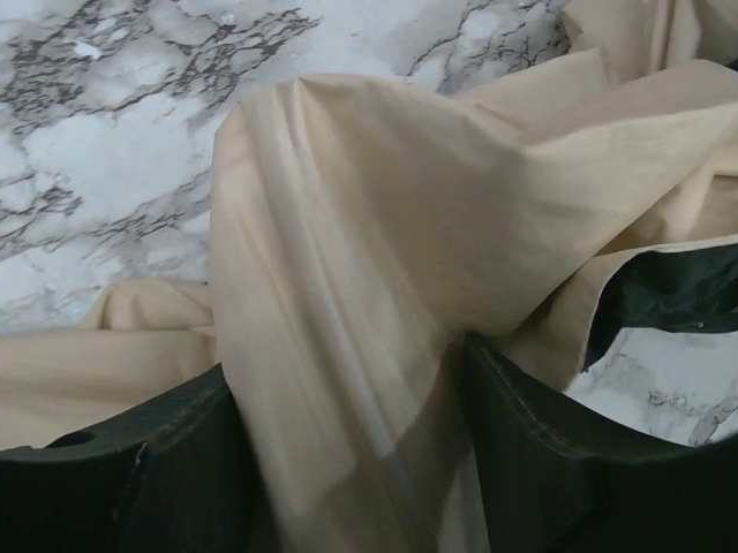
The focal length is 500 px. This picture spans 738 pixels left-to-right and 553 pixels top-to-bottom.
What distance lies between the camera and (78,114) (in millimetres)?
193

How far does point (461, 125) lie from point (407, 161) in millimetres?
16

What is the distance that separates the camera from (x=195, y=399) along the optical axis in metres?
0.095

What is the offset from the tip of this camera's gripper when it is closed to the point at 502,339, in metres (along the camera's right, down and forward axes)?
(0.039, -0.002, -0.002)

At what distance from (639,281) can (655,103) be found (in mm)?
47

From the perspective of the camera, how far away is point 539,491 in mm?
71

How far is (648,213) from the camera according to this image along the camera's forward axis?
129 millimetres

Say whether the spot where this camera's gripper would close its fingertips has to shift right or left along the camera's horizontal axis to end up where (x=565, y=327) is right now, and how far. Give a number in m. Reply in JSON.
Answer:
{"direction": "right", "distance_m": 0.052}

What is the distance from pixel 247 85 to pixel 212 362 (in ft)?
0.375

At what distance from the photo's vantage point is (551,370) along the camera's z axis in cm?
13.3

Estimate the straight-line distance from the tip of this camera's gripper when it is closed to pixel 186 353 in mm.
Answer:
74

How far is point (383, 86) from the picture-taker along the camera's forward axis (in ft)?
0.390

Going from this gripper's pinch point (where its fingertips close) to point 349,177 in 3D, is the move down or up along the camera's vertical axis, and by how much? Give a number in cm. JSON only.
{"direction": "up", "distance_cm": 4.5}

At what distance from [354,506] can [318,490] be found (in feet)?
0.035

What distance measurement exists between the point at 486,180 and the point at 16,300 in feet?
0.565

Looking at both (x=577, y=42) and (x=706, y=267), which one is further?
(x=577, y=42)

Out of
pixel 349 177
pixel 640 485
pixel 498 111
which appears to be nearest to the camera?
pixel 640 485

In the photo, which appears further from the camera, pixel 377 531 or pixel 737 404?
pixel 737 404

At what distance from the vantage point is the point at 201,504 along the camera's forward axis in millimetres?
86

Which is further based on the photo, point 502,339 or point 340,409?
point 502,339

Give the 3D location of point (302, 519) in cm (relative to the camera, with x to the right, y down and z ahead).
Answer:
(-1.5, 5.6, 11.5)

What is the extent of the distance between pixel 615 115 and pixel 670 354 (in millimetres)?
211

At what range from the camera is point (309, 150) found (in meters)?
0.121

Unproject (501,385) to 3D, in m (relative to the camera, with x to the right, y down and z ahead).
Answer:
(0.027, 0.022, 0.101)

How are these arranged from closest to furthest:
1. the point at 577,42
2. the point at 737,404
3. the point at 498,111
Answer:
the point at 498,111, the point at 577,42, the point at 737,404

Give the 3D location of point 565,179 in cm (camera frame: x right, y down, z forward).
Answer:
(4.6, -2.3, 11.4)

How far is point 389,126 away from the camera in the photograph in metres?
0.122
